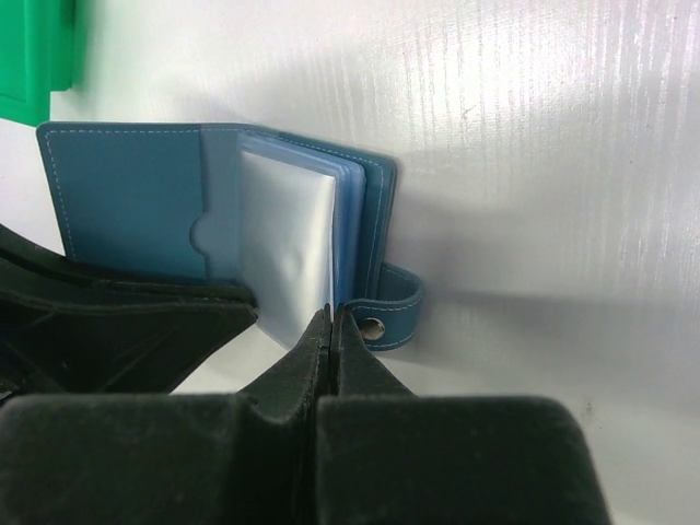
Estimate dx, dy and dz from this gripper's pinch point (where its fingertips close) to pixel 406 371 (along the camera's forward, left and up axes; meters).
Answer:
(0.035, -0.029, -0.026)

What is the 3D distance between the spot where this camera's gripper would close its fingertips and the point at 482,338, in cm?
5.5

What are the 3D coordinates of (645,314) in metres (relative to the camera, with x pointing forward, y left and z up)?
(0.124, -0.086, -0.014)

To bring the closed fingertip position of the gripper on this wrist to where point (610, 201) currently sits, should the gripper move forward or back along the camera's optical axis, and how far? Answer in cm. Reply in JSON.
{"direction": "back", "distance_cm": 2.8}

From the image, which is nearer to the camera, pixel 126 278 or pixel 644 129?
pixel 644 129

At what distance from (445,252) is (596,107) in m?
0.07

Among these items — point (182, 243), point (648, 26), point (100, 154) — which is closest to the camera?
point (648, 26)

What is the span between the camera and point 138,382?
0.19 meters

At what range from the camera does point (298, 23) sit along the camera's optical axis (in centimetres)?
16.5

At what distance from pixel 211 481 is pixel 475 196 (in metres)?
0.13

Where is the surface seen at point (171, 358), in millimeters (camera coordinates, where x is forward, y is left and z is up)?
(196, 83, -43)

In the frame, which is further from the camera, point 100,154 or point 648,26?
point 100,154

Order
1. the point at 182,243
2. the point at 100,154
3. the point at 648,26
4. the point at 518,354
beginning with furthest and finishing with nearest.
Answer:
the point at 182,243 > the point at 100,154 > the point at 518,354 > the point at 648,26

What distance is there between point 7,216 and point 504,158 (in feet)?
1.64

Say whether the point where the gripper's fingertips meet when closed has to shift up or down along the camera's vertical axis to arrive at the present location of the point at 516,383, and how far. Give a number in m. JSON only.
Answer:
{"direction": "down", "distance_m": 0.023}

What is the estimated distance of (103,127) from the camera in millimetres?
169

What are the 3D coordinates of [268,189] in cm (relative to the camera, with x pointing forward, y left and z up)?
(18.6, 3.7, 3.3)

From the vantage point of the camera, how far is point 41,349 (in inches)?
6.38

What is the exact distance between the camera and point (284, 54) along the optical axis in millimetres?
173

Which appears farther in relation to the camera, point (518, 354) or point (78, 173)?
point (78, 173)

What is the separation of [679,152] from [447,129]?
0.06m

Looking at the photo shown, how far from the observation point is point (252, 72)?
186mm

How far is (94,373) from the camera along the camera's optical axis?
0.18m

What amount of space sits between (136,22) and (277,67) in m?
0.10

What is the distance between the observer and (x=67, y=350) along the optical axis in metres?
0.17

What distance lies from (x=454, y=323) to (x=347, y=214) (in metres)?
0.06

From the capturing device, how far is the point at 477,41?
0.425 feet
